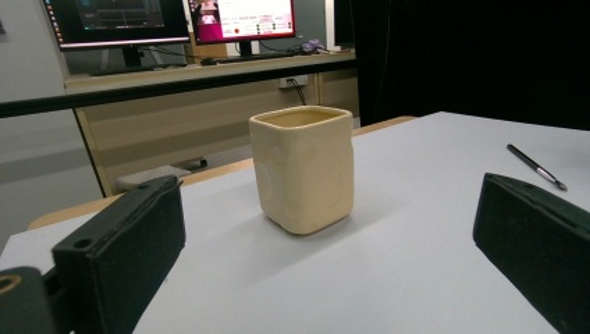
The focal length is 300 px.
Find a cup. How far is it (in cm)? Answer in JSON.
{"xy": [302, 167], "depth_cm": 25.7}
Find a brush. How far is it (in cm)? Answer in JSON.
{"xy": [536, 167], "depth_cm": 38.0}
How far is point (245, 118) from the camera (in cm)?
155.2
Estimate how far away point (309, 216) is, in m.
0.28
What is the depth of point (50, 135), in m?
1.11
